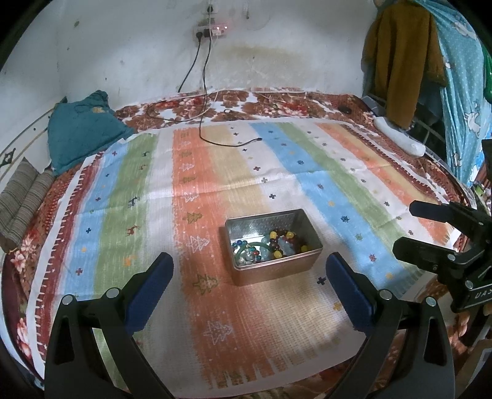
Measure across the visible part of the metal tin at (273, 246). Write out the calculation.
True size ≈ 10.9 cm
Edge pixels: (267, 213), (280, 277)
Apparent size = sqrt((280 - 267)^2 + (277 - 213)^2) = 65 px
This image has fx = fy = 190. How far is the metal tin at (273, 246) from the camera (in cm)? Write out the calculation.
Depth = focal length * true size / apparent size = 190 * 10.9 / 65 = 31.9 cm
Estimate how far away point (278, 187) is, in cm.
46.0
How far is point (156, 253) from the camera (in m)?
0.304
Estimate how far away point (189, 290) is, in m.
0.261
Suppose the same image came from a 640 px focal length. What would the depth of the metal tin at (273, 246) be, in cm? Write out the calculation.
Depth = focal length * true size / apparent size = 640 * 10.9 / 65 = 107.3 cm
